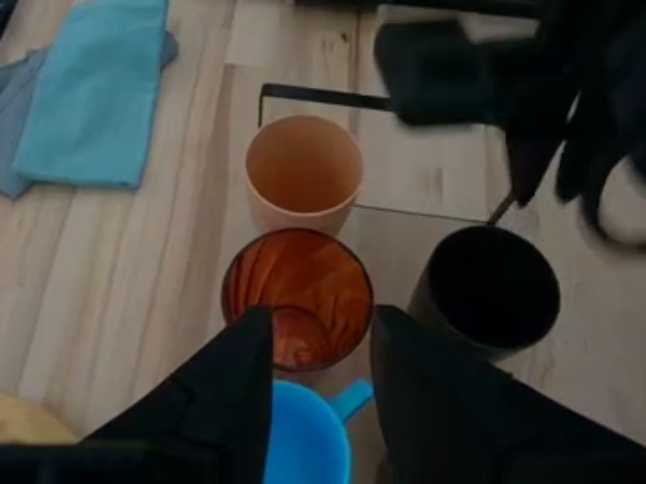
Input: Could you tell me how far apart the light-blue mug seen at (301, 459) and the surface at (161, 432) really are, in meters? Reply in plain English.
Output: About 0.312 m apart.
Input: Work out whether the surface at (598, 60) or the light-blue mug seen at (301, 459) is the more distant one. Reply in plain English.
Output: The light-blue mug seen at (301, 459), it's more distant.
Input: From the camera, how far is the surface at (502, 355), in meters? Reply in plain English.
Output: Estimated at 0.344 m.
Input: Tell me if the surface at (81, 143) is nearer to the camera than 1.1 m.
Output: yes
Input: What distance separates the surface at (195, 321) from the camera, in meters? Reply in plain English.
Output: 0.492 m or so.
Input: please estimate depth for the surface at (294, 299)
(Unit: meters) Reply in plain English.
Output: The camera is 0.418 m from the surface at (294, 299).
